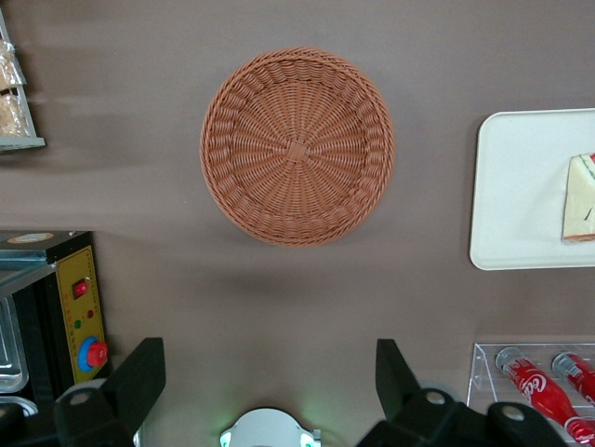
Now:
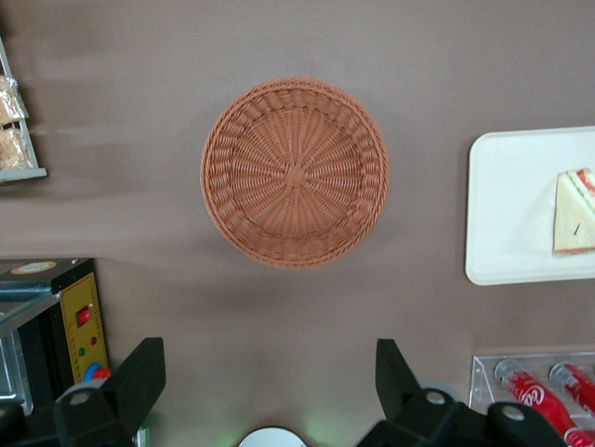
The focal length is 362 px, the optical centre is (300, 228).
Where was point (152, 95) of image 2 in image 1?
[153, 65]
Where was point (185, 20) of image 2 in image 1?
out of view
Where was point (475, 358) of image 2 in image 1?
[476, 346]
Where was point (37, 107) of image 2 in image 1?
[36, 74]
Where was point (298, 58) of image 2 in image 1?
[304, 28]
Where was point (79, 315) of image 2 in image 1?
[75, 287]
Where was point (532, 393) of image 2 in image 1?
[533, 381]
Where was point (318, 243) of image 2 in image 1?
[319, 221]
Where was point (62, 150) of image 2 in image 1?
[61, 120]
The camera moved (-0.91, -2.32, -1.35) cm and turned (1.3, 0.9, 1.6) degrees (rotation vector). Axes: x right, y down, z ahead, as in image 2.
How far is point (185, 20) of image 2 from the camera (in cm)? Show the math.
In image 1: out of view, so can't triangulate
Depth by eye ≈ 55.7 cm
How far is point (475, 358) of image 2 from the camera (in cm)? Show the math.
In image 1: (476, 346)
Lens distortion: small
Without the rotation = (476, 346) rotated by (-1.3, -0.9, -1.6) degrees = (474, 349)
Disparity in y = 349 - 358 = -9 px, too small to triangulate
Depth by eye ≈ 68.4 cm
